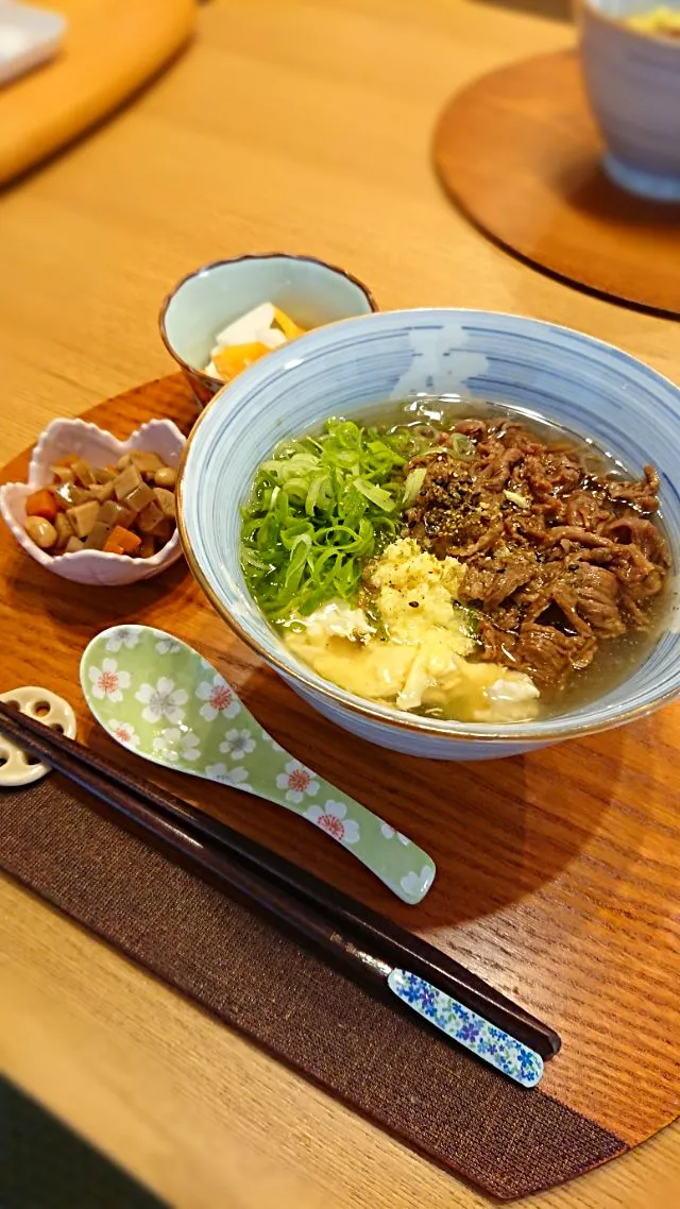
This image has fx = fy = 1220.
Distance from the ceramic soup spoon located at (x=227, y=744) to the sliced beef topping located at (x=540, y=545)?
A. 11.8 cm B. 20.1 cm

A

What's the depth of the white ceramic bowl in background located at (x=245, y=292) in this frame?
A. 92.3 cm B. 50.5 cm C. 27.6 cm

B

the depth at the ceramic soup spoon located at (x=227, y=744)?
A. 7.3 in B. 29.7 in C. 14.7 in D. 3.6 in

C

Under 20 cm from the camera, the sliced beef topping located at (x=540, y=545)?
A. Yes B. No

B

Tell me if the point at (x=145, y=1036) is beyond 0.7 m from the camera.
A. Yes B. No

B

